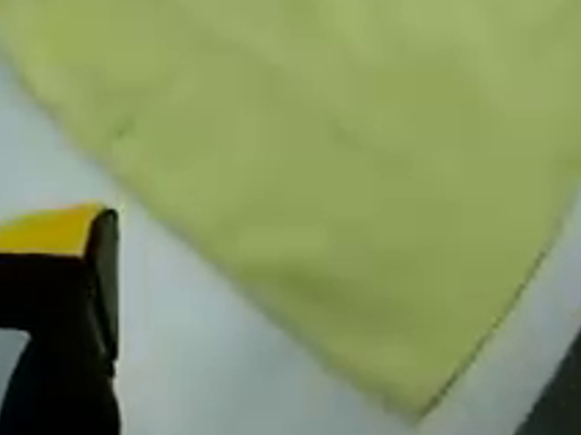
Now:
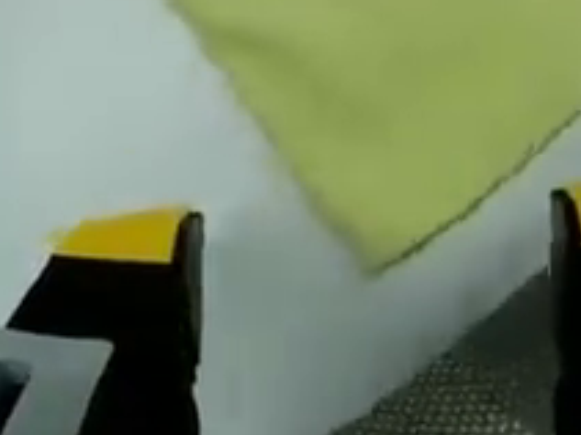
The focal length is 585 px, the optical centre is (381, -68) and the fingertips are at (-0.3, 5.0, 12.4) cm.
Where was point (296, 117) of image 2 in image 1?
[321, 318]
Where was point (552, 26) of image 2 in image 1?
[504, 194]
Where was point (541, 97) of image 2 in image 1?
[507, 252]
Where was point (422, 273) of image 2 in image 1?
[453, 412]
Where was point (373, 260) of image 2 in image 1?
[410, 412]
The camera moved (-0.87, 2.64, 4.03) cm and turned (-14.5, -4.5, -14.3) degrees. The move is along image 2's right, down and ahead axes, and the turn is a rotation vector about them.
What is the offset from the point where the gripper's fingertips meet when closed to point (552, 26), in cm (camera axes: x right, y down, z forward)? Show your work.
Same point in image 1: (504, 194)
Lens distortion: significant, but it mostly cancels in the depth
Without the rotation = (504, 194) rotated by (14.5, 4.5, 14.3) degrees = (494, 61)
Shift in x = 494 - 552 = -58 px
Pixels from centre = 494 - 381 = 113 px
Depth = (focal length * move right - pixels from centre * move ahead) / shift = (585 * (-0.87) - 113 * 4.03) / (-58) = (-508.95 - 455.39) / (-58) = -964.34 / (-58) = 16.6 cm
Right of the camera: about 5.0 cm
Down from the camera: about 2.8 cm
From the fingertips = (right, down, depth) - fingertips = (5.0, 2.8, 16.6) - (-0.3, 5.0, 12.4) = (5.3, -2.2, 4.2) cm
Between the fingers? no
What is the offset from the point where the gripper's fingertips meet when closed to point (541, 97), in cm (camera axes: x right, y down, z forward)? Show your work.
Same point in image 1: (507, 252)
Lens distortion: significant, but it mostly cancels in the depth
Without the rotation = (507, 252) rotated by (14.5, 4.5, 14.3) degrees = (481, 108)
Shift in x = 481 - 541 = -60 px
Pixels from centre = 481 - 381 = 100 px
Depth = (focal length * move right - pixels from centre * move ahead) / shift = (585 * (-0.87) - 100 * 4.03) / (-60) = (-508.95 - 403) / (-60) = -911.95 / (-60) = 15.2 cm
Right of the camera: about 4.4 cm
Down from the camera: about 4.5 cm
From the fingertips = (right, down, depth) - fingertips = (4.4, 4.5, 15.2) - (-0.3, 5.0, 12.4) = (4.7, -0.5, 2.8) cm
Between the fingers? no
